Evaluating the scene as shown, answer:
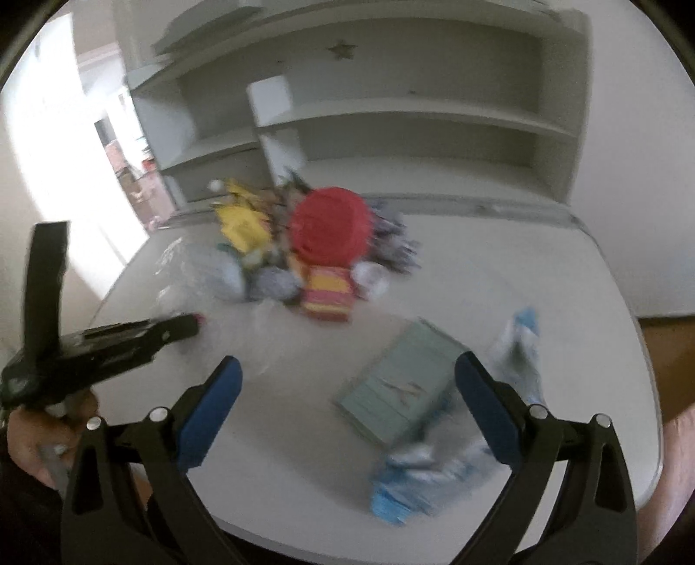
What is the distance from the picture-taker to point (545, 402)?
0.149 m

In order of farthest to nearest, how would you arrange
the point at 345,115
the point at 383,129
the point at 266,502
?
the point at 383,129
the point at 345,115
the point at 266,502

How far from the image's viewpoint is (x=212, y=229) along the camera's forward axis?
0.381 m

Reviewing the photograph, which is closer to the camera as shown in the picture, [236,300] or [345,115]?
[236,300]

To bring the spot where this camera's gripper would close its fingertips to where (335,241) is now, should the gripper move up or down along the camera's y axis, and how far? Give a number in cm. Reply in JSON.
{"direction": "up", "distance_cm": 7.5}

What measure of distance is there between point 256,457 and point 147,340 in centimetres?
11.5

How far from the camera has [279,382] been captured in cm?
19.9

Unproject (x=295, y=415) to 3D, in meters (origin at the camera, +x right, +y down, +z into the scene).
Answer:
(-0.040, 0.097, 0.180)

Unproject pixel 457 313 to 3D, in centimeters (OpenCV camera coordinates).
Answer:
(9.4, 2.4, 21.8)

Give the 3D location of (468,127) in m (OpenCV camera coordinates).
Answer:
(0.214, -0.285, 0.385)

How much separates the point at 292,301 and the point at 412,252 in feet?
0.386

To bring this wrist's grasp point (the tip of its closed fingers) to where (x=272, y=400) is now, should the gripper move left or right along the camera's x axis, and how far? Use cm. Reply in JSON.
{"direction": "left", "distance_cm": 6.2}

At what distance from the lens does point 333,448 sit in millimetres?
160

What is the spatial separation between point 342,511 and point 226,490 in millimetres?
88

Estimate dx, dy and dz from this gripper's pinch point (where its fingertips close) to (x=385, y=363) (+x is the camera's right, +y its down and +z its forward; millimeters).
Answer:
(25, 22, 61)

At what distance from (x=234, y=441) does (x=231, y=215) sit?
193mm

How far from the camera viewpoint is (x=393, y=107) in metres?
0.297

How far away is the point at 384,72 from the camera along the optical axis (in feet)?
1.122

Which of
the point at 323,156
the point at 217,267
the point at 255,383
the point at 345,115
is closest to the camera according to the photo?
the point at 255,383

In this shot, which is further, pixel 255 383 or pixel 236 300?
pixel 236 300

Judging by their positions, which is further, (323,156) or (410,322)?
(323,156)

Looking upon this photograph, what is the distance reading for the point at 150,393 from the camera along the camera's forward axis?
0.198 meters

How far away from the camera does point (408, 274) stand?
0.256 m

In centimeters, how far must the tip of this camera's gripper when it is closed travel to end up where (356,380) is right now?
7.2

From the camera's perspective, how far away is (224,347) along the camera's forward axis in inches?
8.99

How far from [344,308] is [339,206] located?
0.295 feet

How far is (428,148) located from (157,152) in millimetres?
528
